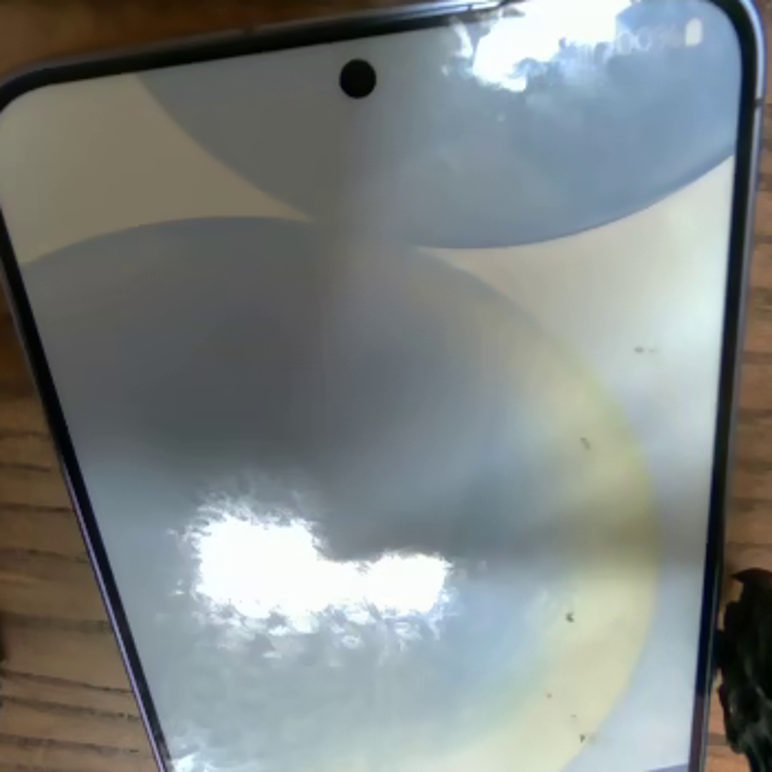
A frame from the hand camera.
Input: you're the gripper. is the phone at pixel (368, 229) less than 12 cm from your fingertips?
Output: Yep
